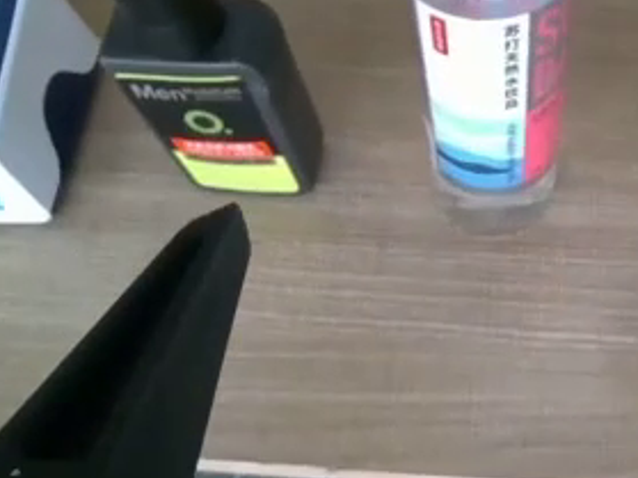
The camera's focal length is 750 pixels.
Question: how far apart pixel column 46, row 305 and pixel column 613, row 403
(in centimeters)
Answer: 27.0 cm.

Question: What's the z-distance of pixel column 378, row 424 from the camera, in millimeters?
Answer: 328 mm.

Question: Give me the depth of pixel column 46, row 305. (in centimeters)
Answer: 38.8 cm.

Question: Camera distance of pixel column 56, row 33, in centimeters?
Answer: 40.3 cm.

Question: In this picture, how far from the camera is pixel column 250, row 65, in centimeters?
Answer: 29.4 cm.

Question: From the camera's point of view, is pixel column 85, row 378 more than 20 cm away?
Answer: No.

